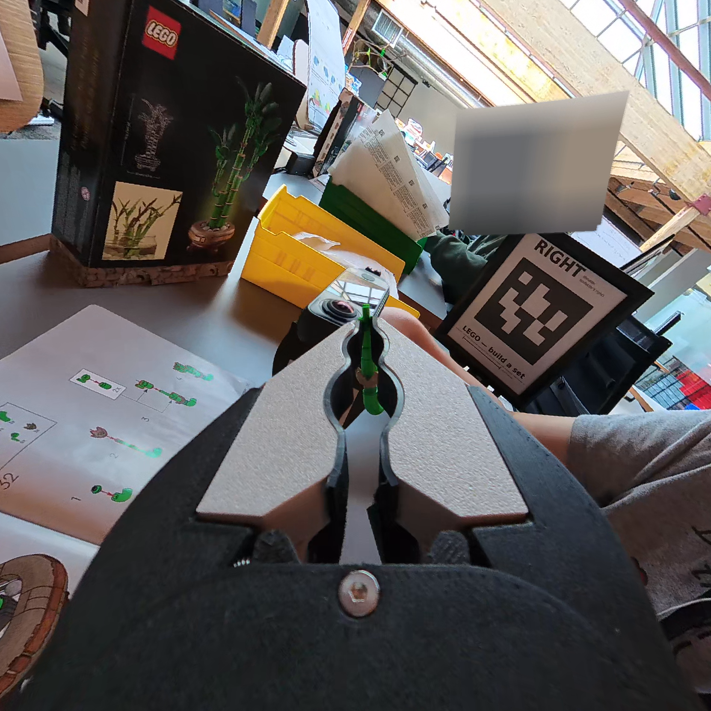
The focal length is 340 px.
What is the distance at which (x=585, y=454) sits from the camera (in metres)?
0.39

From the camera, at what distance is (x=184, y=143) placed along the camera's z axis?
1.080ft

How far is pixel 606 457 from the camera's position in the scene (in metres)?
0.38

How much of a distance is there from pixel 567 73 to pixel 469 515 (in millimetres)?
6869

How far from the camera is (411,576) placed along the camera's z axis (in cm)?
5.2

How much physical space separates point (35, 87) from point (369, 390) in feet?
1.21

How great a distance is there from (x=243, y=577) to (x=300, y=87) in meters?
0.47

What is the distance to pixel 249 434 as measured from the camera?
0.08m

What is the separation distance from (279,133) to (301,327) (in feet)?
1.02

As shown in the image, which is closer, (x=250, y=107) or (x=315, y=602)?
(x=315, y=602)

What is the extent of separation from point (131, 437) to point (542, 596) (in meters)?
0.31

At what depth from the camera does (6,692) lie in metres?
0.17

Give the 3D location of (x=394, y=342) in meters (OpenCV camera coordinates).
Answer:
(0.014, -0.004, 0.114)

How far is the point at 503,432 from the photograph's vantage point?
80mm

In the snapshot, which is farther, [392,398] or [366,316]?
[366,316]

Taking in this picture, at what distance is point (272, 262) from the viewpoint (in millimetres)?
511

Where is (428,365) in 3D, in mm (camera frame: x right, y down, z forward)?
(23, 3, 103)

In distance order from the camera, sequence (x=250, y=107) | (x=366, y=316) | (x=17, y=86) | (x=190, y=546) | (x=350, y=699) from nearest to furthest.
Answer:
(x=350, y=699)
(x=190, y=546)
(x=366, y=316)
(x=17, y=86)
(x=250, y=107)

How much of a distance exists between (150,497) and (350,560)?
11.46 inches

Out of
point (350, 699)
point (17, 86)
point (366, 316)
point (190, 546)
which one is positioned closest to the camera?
point (350, 699)

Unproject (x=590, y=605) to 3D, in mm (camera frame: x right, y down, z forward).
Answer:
(36, 38, 51)

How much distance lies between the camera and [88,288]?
36.6 centimetres

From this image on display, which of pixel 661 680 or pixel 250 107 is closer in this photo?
pixel 661 680
